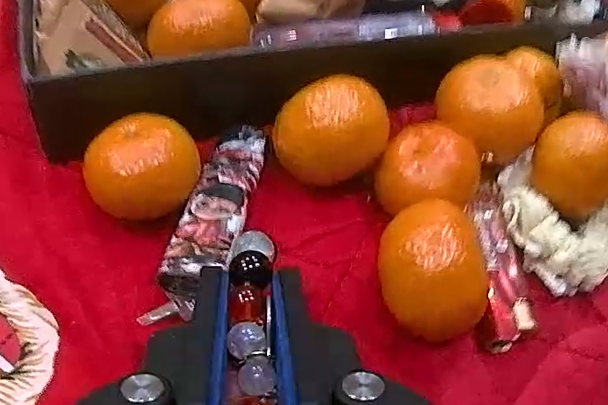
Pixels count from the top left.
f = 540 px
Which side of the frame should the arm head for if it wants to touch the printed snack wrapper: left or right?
left
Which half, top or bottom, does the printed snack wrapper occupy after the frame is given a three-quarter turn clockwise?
bottom
